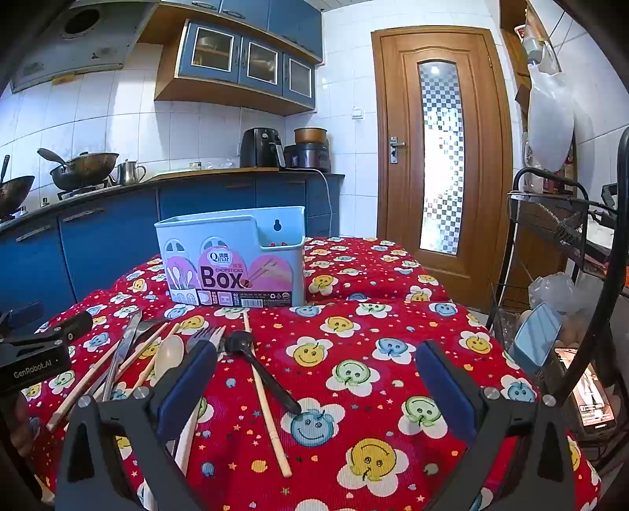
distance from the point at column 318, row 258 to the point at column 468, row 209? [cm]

122.6 cm

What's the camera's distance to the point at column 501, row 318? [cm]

33.0 cm

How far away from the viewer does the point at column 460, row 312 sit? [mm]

245 mm

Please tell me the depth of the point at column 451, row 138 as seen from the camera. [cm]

110.7 cm

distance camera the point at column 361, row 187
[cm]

154.7 cm

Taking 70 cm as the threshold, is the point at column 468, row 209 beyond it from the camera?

yes

